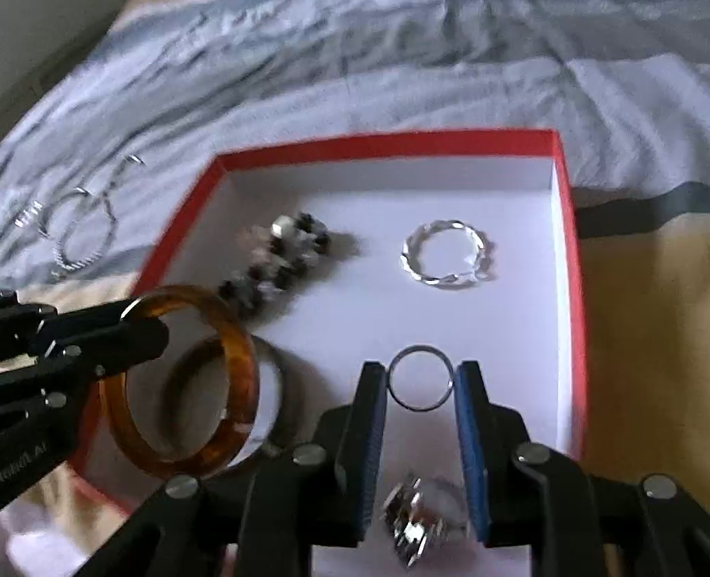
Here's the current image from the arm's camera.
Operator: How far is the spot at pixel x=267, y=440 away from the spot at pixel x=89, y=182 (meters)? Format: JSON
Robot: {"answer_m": 0.374}
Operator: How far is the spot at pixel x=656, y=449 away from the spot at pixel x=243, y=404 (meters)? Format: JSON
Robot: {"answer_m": 0.148}
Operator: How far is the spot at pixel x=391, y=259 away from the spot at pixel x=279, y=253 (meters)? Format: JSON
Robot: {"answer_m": 0.060}
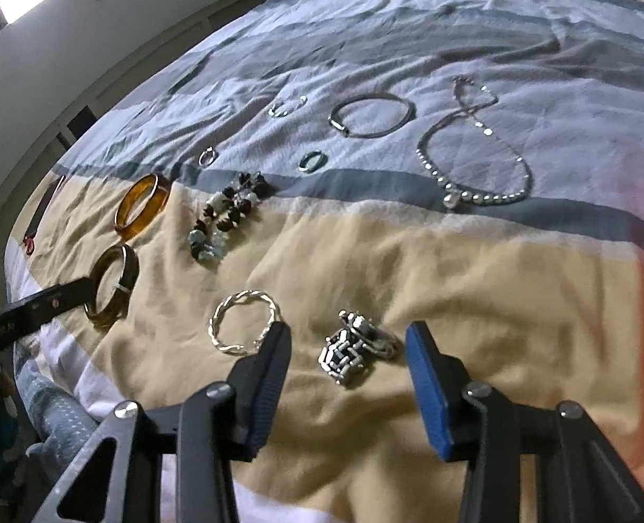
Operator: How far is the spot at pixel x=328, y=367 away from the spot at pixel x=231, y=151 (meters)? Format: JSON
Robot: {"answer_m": 0.218}
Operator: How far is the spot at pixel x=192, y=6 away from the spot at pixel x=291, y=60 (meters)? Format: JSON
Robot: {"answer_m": 1.430}
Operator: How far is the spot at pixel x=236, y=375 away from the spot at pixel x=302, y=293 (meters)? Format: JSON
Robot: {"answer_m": 0.077}
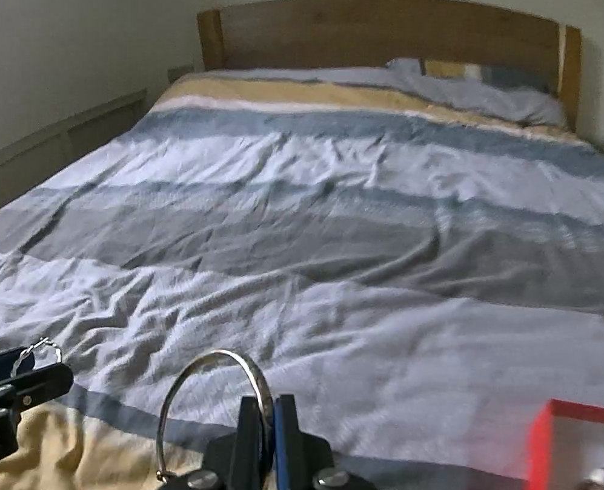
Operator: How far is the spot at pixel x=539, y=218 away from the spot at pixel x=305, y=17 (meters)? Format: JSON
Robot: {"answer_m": 1.492}
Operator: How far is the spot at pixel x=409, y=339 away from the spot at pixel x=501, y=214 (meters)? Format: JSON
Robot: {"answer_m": 0.319}
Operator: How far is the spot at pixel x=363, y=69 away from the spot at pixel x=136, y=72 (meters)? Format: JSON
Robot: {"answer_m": 1.294}
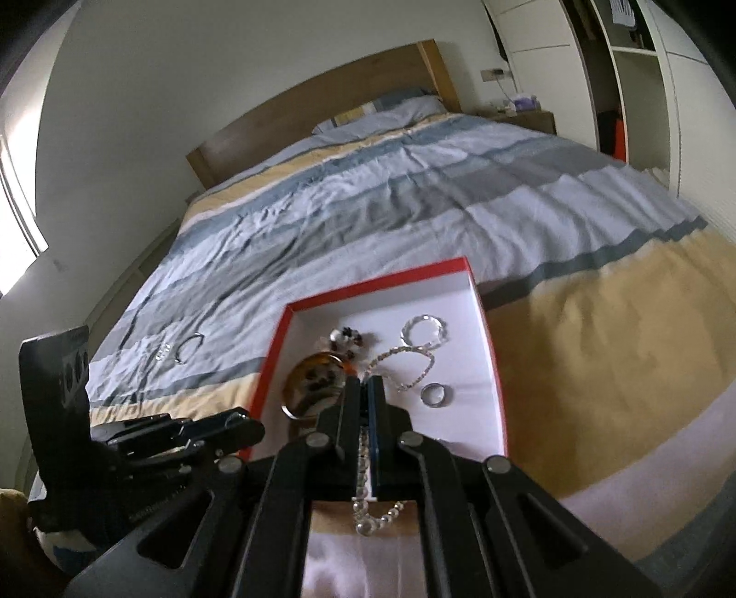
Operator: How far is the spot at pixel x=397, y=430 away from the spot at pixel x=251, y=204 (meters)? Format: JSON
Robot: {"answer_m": 1.218}
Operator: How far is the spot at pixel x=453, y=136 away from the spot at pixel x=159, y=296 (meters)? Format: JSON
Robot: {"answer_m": 1.063}
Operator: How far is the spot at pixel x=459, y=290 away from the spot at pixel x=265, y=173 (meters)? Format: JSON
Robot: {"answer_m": 1.428}
